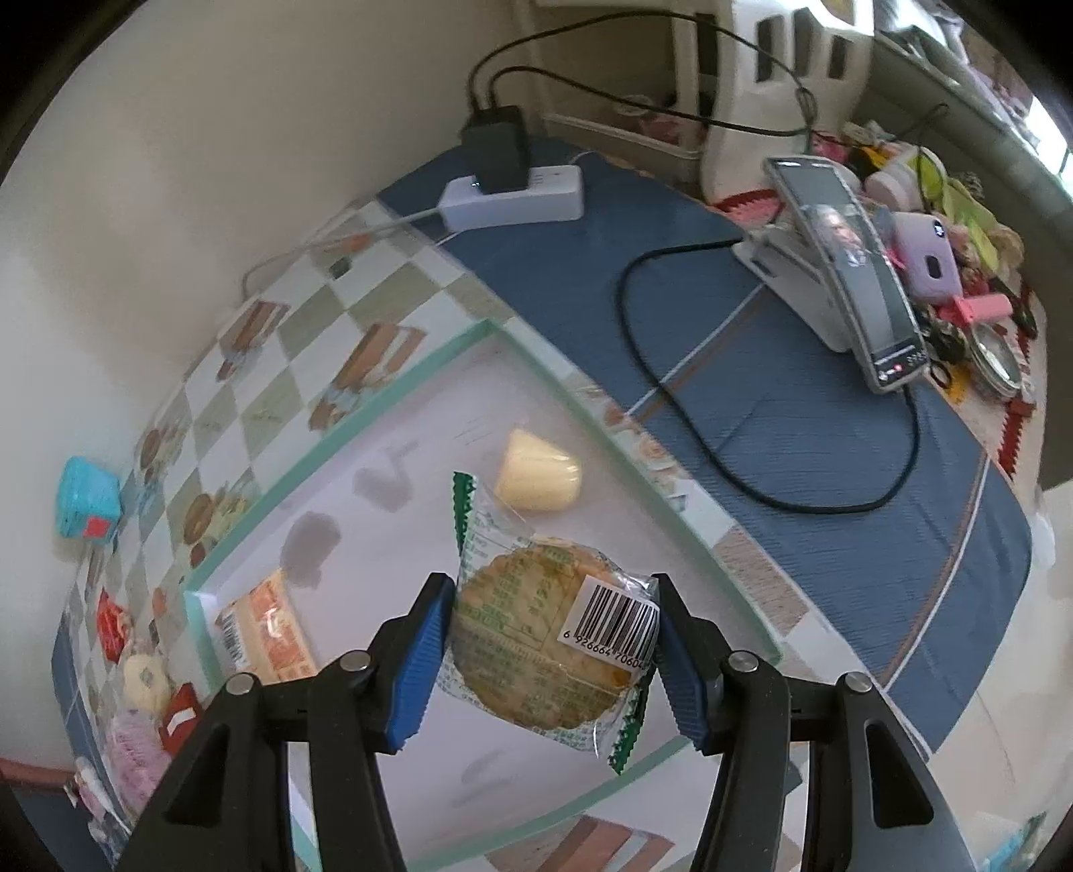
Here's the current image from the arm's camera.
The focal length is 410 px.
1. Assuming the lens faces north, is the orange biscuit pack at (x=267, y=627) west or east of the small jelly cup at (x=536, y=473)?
west
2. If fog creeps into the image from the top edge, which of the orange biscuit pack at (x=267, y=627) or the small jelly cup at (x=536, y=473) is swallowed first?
the small jelly cup
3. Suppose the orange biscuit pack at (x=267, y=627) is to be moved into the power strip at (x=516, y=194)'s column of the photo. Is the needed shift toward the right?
yes
